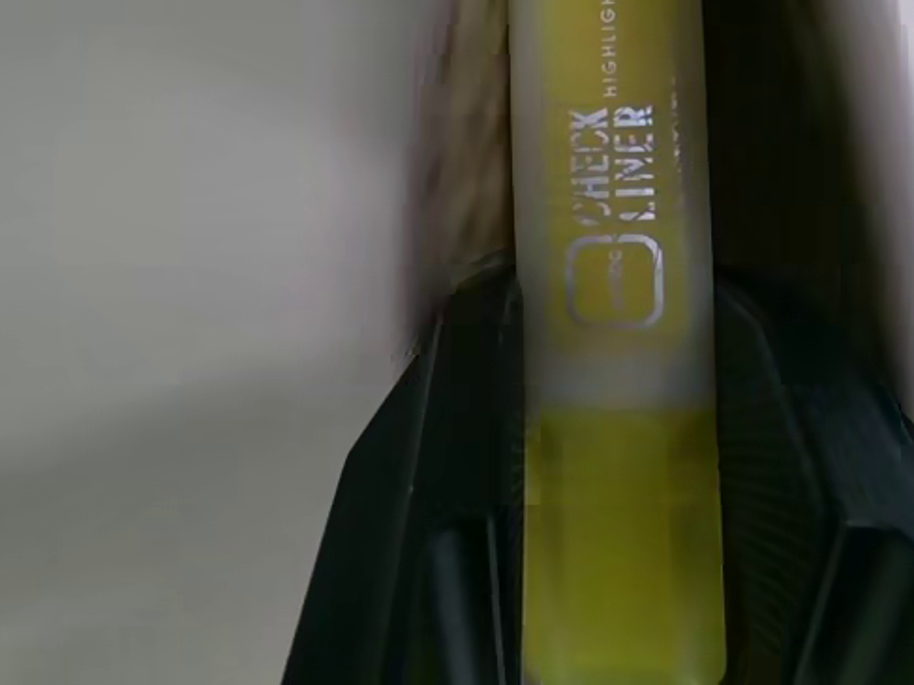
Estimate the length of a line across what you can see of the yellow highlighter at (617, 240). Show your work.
Physical span ≈ 2.3 cm
Edges: (517, 243), (711, 239)
Apparent span = sqrt((711 - 517)^2 + (243 - 239)^2) = 194 px
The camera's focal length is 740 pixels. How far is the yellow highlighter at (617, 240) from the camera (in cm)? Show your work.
Depth = focal length * physical span / apparent span = 740 * 2.3 / 194 = 8.8 cm
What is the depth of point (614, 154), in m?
0.089
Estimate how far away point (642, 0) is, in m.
0.090
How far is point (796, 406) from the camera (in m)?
0.064
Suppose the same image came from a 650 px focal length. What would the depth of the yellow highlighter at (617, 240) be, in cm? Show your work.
Depth = focal length * physical span / apparent span = 650 * 2.3 / 194 = 7.7 cm
